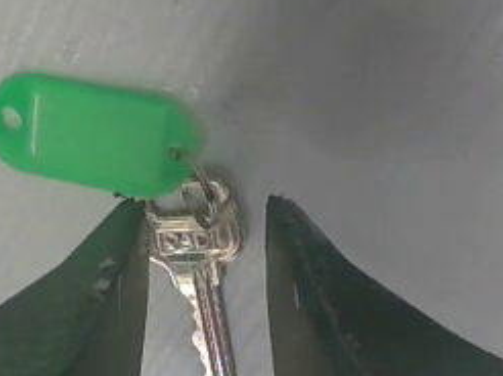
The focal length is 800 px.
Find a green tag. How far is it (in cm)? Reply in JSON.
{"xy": [99, 135], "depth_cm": 17.1}
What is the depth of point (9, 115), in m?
0.177
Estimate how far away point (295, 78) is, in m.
0.162
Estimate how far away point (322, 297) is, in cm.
9.6
